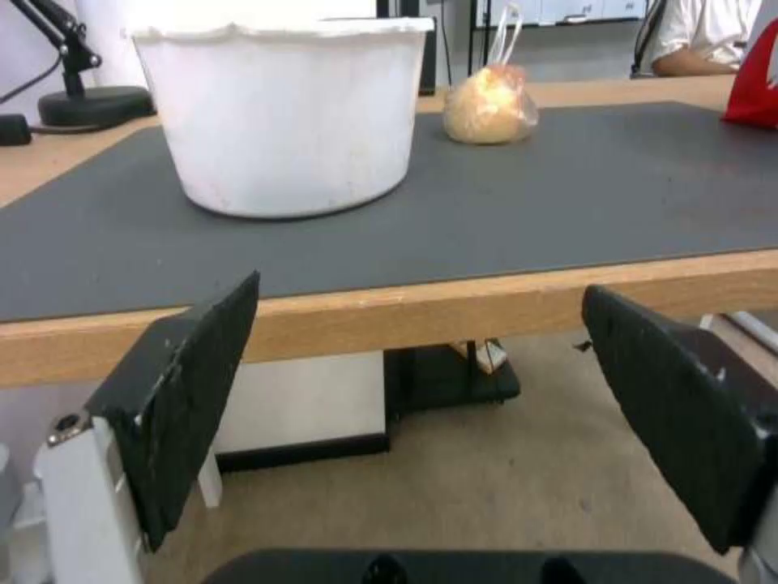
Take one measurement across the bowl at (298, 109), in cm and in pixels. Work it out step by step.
Actual size ~ 18.8 cm
Opposite edges: (157, 109), (415, 109)
Size in the image = 415 - 157 = 258 px
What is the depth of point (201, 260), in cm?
25.7
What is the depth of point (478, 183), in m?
0.35
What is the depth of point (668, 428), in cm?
8.8
